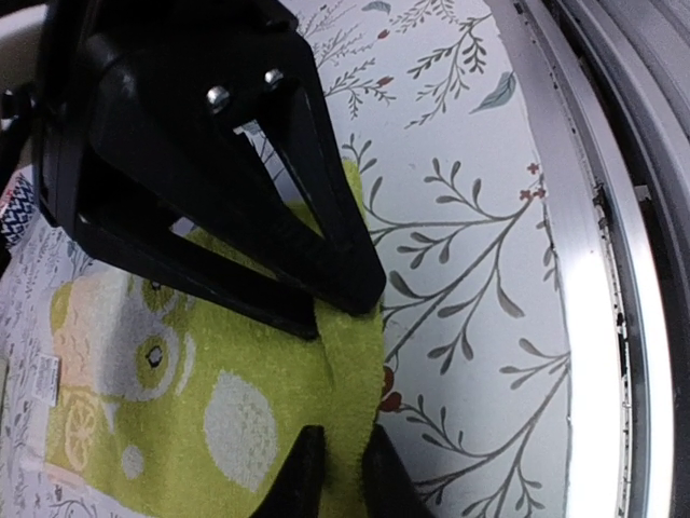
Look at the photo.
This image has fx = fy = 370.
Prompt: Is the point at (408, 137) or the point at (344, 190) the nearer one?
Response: the point at (344, 190)

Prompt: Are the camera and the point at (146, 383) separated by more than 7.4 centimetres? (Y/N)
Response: Y

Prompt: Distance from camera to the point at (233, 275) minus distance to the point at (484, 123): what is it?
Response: -2.3 centimetres

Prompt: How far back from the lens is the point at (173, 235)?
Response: 9.5 centimetres

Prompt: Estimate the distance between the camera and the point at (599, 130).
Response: 11.3 centimetres

